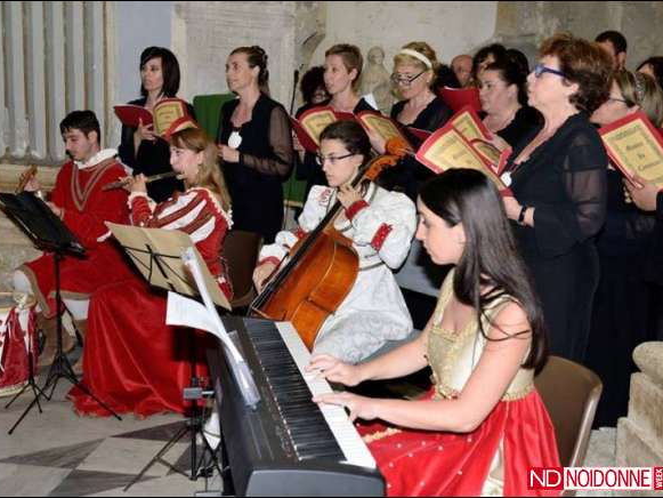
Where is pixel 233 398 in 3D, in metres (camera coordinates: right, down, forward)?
(-0.23, 0.35, 2.01)

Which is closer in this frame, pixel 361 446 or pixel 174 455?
pixel 361 446

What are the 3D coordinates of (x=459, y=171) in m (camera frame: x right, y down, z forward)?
(0.31, -0.19, 2.11)

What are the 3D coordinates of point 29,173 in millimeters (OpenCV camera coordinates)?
(-1572, -395, 4481)

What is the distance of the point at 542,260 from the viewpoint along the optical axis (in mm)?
2857

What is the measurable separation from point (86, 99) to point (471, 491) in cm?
469

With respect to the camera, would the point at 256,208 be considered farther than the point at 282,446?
Yes

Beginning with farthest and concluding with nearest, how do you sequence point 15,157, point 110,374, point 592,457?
point 15,157 > point 110,374 > point 592,457

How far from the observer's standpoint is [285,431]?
1.83 meters

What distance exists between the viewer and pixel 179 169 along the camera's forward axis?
4198 mm

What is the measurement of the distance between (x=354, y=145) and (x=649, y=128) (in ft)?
4.05

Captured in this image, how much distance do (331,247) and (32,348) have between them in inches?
71.3

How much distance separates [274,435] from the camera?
1.80m

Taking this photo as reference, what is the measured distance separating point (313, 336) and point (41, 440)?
1.30 meters

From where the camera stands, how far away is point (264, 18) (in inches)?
243

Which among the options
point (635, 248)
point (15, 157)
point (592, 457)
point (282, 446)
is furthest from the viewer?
point (15, 157)

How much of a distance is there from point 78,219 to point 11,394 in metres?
1.12

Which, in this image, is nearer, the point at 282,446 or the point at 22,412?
the point at 282,446

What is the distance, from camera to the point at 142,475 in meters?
3.21

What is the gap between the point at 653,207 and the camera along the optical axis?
2.93 metres

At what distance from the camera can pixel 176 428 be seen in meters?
3.94

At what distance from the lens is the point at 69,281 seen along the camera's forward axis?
4552mm

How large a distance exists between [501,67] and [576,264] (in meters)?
1.34
